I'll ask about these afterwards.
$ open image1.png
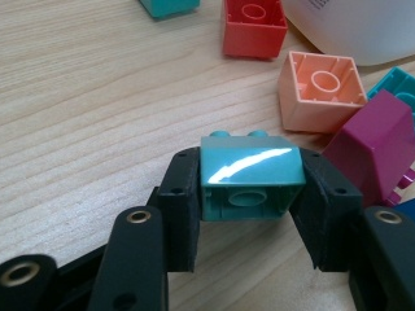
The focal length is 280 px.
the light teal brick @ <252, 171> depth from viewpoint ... 0.080 m
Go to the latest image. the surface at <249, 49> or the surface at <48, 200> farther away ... the surface at <249, 49>
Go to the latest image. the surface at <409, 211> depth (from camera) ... 0.088 m
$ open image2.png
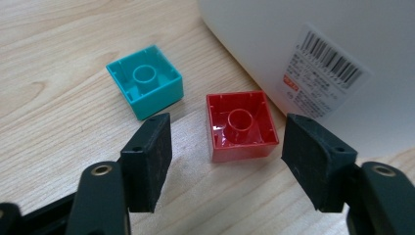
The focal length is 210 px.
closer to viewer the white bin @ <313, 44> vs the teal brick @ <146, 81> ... the white bin
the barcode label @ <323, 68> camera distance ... 0.081 m
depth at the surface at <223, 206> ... 0.107 m
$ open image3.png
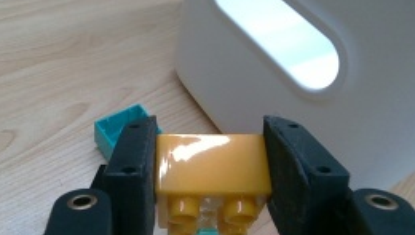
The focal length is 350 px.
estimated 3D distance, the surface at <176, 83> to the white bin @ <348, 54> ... 0.152 m
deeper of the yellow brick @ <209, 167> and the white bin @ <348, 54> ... the white bin
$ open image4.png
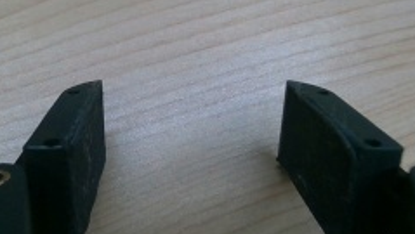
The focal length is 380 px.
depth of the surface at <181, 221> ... 0.103 m
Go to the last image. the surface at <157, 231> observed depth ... 0.101 m
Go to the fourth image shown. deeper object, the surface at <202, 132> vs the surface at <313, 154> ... the surface at <202, 132>
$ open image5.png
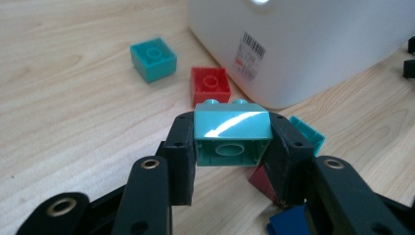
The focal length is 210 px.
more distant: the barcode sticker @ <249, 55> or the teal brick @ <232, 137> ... the barcode sticker
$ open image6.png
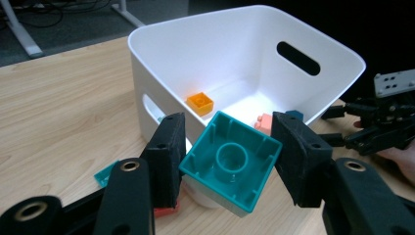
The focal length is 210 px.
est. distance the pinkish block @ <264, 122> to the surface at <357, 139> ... 0.140 m
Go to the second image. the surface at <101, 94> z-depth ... 0.137 m
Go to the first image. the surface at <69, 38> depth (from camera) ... 0.156 m
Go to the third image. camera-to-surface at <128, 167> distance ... 0.076 m
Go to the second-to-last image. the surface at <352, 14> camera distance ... 0.117 m
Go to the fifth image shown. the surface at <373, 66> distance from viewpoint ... 0.284 m
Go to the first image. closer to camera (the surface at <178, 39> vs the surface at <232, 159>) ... the surface at <232, 159>
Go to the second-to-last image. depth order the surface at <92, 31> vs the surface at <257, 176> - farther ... the surface at <92, 31>
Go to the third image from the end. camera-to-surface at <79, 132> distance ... 0.070 m
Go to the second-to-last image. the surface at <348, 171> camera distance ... 0.065 m
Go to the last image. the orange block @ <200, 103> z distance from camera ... 0.336 m
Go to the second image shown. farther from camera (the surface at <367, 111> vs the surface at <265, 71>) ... the surface at <265, 71>
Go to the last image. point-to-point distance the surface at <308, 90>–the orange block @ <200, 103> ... 0.178 m
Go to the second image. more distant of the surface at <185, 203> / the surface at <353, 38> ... the surface at <185, 203>
